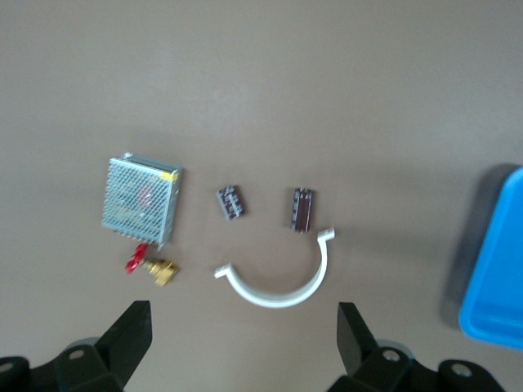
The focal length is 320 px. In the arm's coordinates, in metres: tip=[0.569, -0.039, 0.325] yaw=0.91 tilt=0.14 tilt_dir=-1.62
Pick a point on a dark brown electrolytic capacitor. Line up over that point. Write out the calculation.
Dark brown electrolytic capacitor: pixel (302, 207)
Spot straight below the gripper: (281, 203)
Gap right in the image: about 0.032 m
Gap up in the image: about -0.003 m
Image right, in the arm's axes = (cos(yaw), sin(yaw)) = (cos(0.91), sin(0.91)) = (0.614, 0.790)
Image up, in the arm's axes = (-sin(yaw), cos(yaw)) = (-0.790, 0.614)
Move = gap right * image right + gap up * image up = 0.032 * (0.614, 0.790) + (-0.003) * (-0.790, 0.614) = (0.022, 0.023) m
New position = tip + move = (0.569, -0.039) + (0.022, 0.023) = (0.591, -0.016) m
Distance to move = sqrt(0.022^2 + 0.023^2) = 0.032 m
Already lined up (within 0.02 m)? 0.032 >= 0.02, so no
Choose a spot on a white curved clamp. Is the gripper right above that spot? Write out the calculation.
White curved clamp: pixel (262, 298)
Spot straight below the gripper: (281, 203)
Gap right in the image: about -0.032 m
Gap up in the image: about -0.155 m
Image right, in the arm's axes = (cos(yaw), sin(yaw)) = (cos(0.91), sin(0.91)) = (0.614, 0.790)
Image up, in the arm's axes = (-sin(yaw), cos(yaw)) = (-0.790, 0.614)
Move = gap right * image right + gap up * image up = -0.032 * (0.614, 0.790) + (-0.155) * (-0.790, 0.614) = (0.103, -0.120) m
New position = tip + move = (0.569, -0.039) + (0.103, -0.120) = (0.672, -0.159) m
Distance to move = sqrt(0.103^2 + (-0.120)^2) = 0.158 m
Lined up (within 0.02 m)? 0.158 >= 0.02, so no
